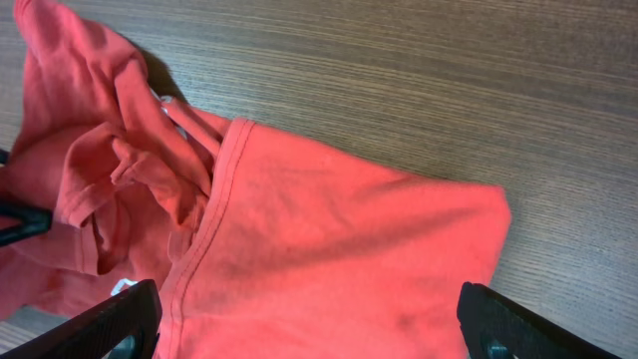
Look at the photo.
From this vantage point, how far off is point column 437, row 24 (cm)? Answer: Maybe 23.5 centimetres.
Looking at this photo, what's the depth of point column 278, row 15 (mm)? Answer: Approximately 253 millimetres.
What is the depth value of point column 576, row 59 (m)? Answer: The camera is 0.220 metres from point column 576, row 59.
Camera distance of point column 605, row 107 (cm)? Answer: 21.7 centimetres from the camera.
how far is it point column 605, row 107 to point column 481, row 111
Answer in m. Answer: About 0.079 metres, straight-line.
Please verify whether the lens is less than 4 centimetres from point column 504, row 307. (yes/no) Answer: no
